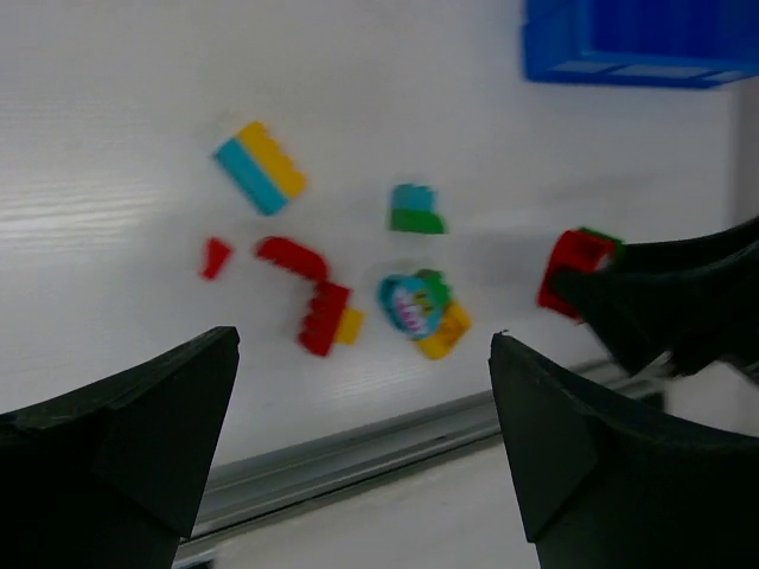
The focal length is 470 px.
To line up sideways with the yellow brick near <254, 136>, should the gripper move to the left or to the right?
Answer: Left
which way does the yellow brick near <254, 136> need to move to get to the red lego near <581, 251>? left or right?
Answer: Right
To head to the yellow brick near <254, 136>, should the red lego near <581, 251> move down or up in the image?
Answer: Up
